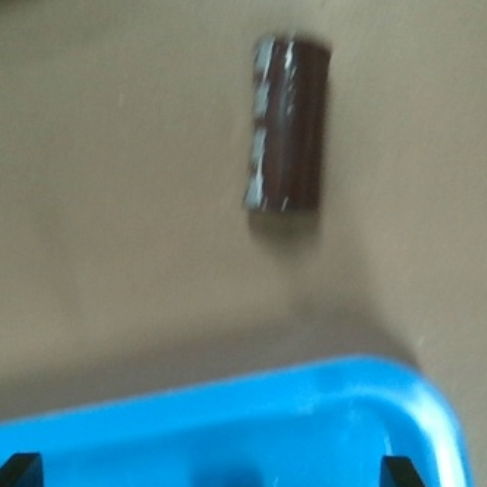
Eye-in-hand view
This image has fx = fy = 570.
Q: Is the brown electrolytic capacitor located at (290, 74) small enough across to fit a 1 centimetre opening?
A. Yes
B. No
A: B
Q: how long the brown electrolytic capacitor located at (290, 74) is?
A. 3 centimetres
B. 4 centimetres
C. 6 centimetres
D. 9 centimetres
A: C
